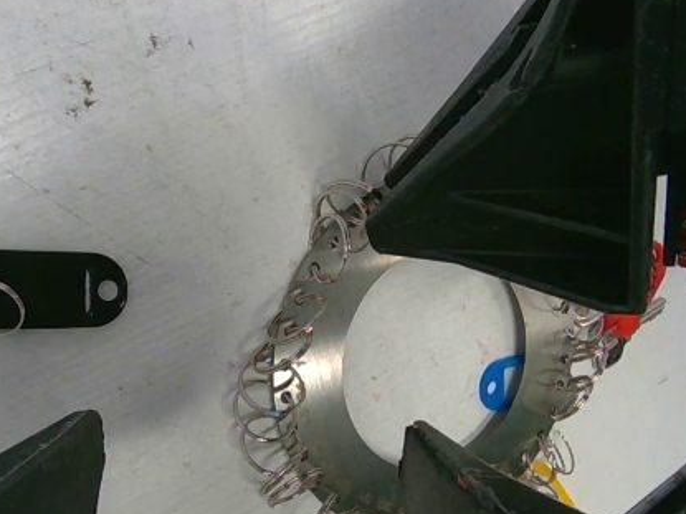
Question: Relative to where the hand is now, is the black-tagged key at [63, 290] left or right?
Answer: left

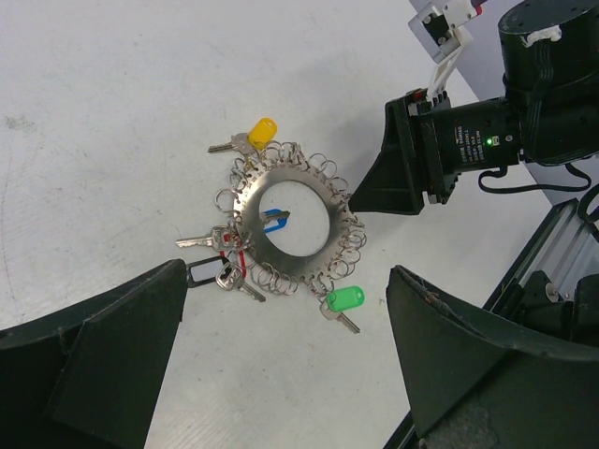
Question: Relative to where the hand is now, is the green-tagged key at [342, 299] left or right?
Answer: right

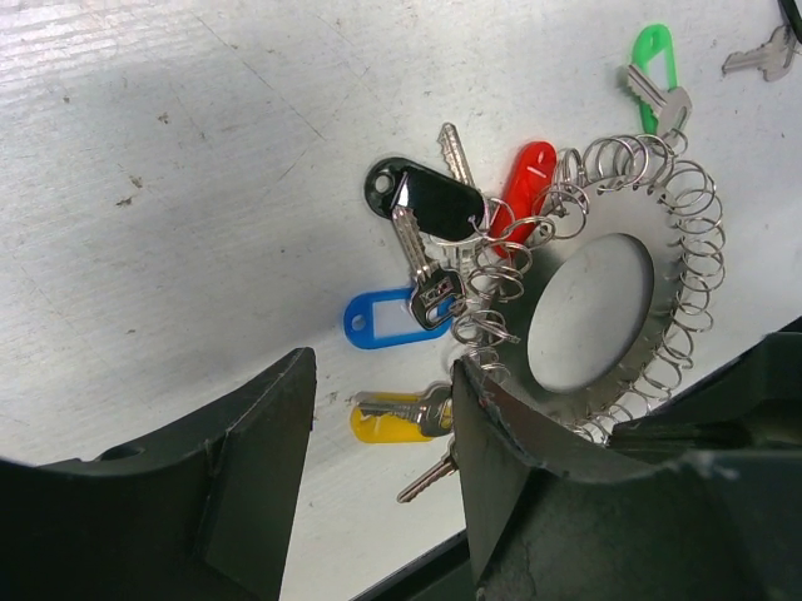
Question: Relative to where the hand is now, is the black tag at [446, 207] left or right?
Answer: right

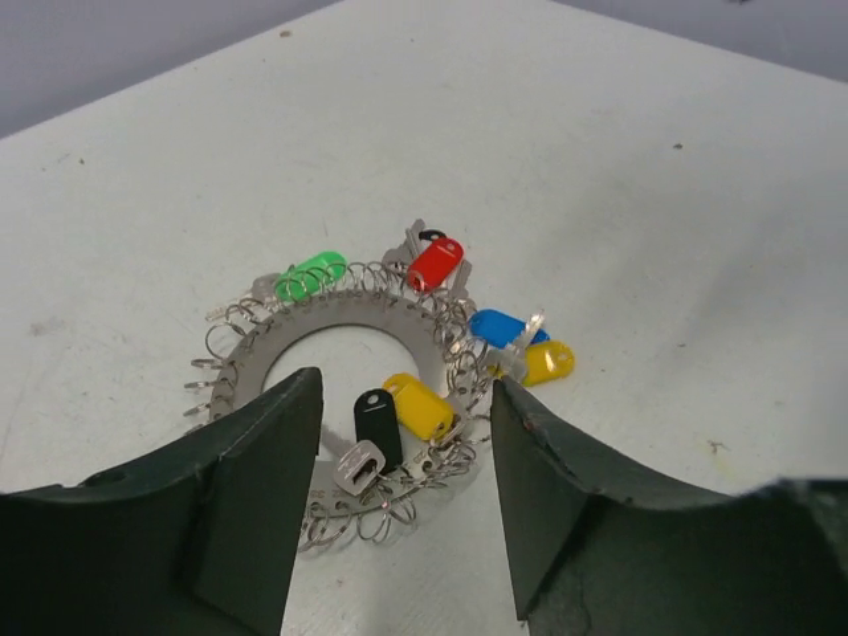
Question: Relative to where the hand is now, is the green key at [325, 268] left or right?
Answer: left

